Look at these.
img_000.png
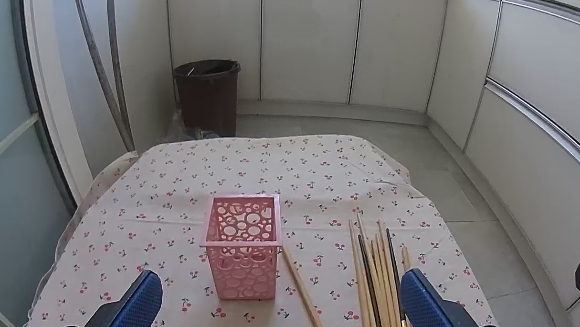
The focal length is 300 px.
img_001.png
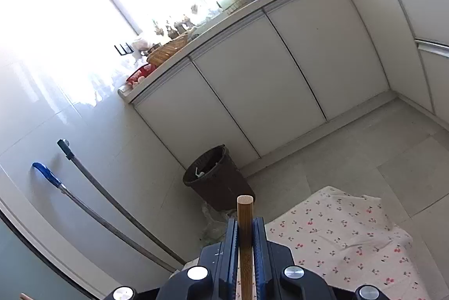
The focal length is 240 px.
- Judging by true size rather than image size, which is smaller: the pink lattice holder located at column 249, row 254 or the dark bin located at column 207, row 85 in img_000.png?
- the pink lattice holder
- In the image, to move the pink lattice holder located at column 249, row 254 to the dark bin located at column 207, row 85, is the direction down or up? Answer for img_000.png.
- up
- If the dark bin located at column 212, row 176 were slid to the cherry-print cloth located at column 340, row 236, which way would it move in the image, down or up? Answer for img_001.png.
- down
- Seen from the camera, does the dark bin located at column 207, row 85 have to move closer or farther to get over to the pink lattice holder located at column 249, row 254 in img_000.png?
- closer
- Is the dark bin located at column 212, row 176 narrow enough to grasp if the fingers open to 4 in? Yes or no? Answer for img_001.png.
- no
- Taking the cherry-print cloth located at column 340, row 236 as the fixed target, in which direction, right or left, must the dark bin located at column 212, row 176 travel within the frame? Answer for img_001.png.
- right
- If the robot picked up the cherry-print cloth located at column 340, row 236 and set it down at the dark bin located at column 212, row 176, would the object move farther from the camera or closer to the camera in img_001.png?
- farther
